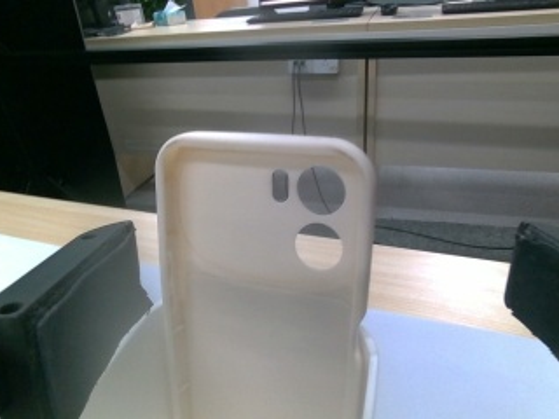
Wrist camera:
**Question:** Work out how far the phone case seen at x=268, y=288 is from the camera's viewpoint. Tell me briefly.
**Answer:** About 15.0 centimeters from the camera.

**Question:** What's the z-distance of the spot at pixel x=93, y=30 from the camera? Tell me briefly.
**Answer:** Looks like 162.6 centimeters.

**Question:** Please tell me whether the spot at pixel x=496, y=360 or the spot at pixel x=428, y=151 is farther from the camera. Tell me briefly.
**Answer:** Probably the spot at pixel x=428, y=151.

**Question:** From the viewpoint of this shot, is the spot at pixel x=213, y=77 under 74 centimeters away?
**Answer:** No

**Question:** Which is nearer in depth, the spot at pixel x=465, y=376 or the spot at pixel x=306, y=175? Tell me briefly.
**Answer:** That would be the spot at pixel x=306, y=175.

**Question:** What's the as-the-crow-flies distance from the spot at pixel x=465, y=376 to the phone case seen at x=268, y=288? Tell me briefly.
**Answer:** I'd say 15.2 centimeters.

**Question:** how about the spot at pixel x=220, y=219, is it farther than 7 centimeters from the camera
**Answer:** Yes

